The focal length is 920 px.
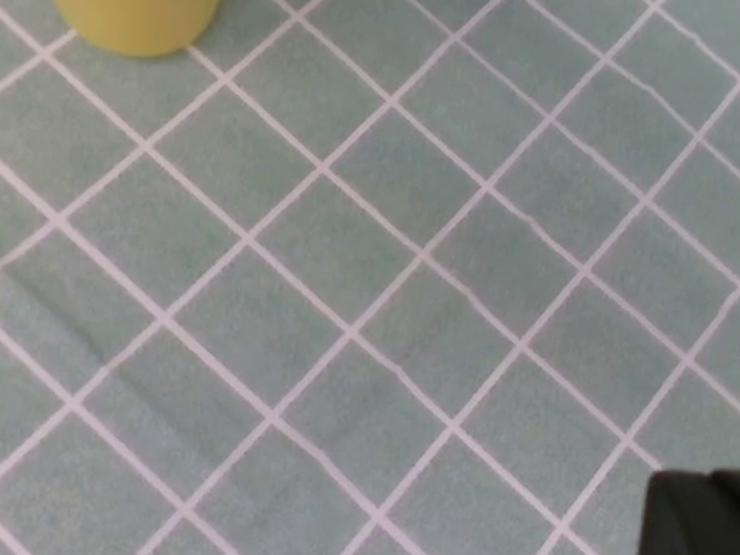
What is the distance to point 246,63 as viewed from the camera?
33.6 cm

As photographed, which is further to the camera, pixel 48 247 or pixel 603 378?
pixel 603 378

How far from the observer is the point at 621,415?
331 millimetres

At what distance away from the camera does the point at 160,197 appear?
0.311 m

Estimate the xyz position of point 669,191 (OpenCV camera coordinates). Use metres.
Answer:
(0.116, -0.034, 0.367)

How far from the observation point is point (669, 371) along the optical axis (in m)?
0.342

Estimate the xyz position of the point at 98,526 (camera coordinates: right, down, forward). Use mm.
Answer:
(-81, 75, 274)

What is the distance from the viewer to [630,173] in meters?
0.365

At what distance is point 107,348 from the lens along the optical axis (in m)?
0.291

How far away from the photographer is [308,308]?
0.312 meters

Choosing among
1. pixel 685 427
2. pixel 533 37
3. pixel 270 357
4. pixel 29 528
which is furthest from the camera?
pixel 533 37

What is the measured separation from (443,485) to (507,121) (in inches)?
5.58

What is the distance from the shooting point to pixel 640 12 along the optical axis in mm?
391

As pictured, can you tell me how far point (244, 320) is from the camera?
30.5 cm

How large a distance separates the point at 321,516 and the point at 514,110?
17.1 centimetres

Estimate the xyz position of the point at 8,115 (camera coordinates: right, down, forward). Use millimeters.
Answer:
(-121, -55, 307)

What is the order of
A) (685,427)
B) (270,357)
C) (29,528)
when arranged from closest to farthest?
1. (29,528)
2. (270,357)
3. (685,427)

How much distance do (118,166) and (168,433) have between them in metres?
0.093

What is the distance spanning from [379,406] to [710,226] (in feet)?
0.509

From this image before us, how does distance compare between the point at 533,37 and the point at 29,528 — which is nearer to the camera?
the point at 29,528

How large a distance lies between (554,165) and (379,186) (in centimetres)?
7.2

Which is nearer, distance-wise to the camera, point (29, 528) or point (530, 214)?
point (29, 528)
